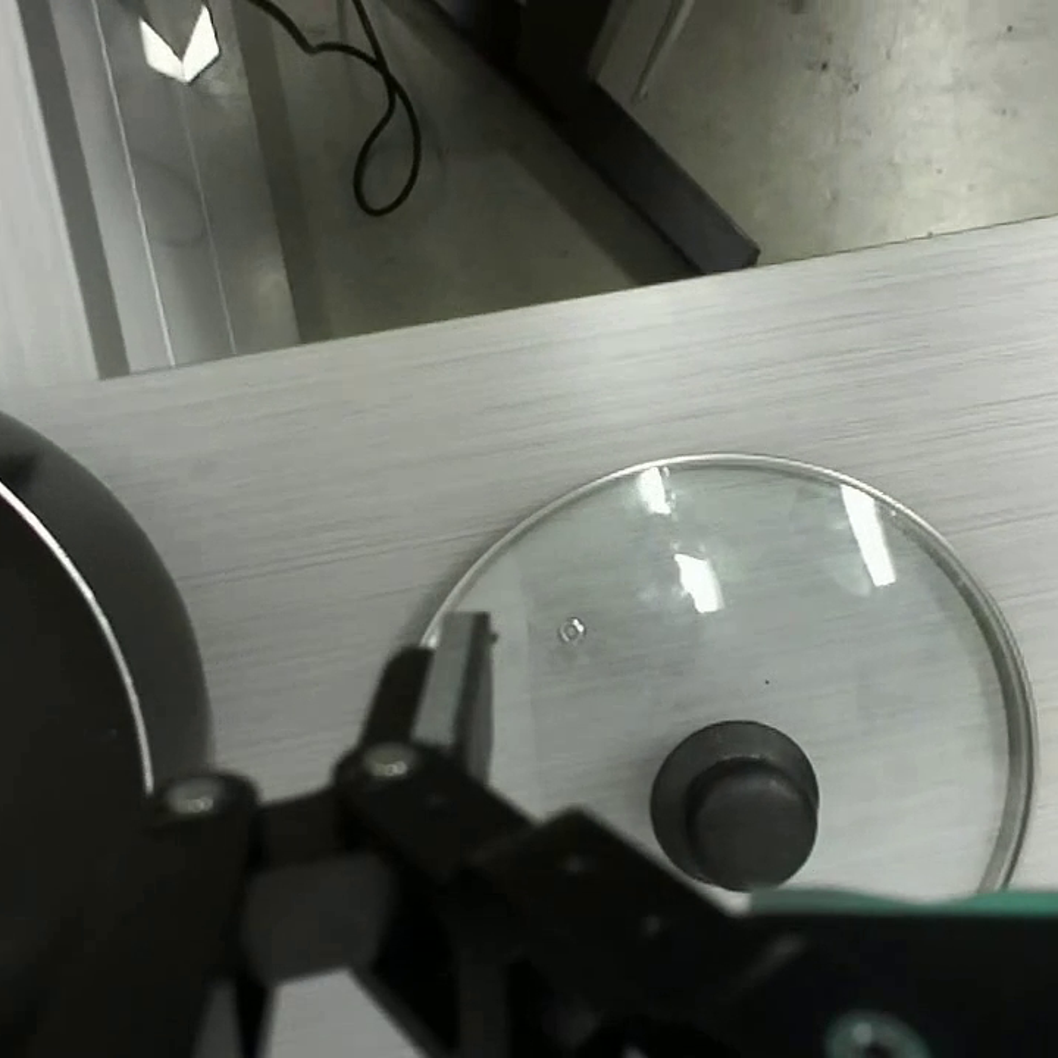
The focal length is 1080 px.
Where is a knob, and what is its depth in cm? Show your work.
Location: (736, 788)
Edge pixels: (734, 722), (734, 889)
Size in the image = 889 - 722 = 167 px
Actual size ≈ 5.4 cm
Depth = focal length × actual size / size in the image = 1080 × 5.4 / 167 = 34.9 cm
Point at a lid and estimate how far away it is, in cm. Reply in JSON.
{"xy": [725, 600], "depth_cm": 40.1}
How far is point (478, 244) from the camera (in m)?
1.255
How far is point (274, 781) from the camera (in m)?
0.395
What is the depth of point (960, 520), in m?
0.408
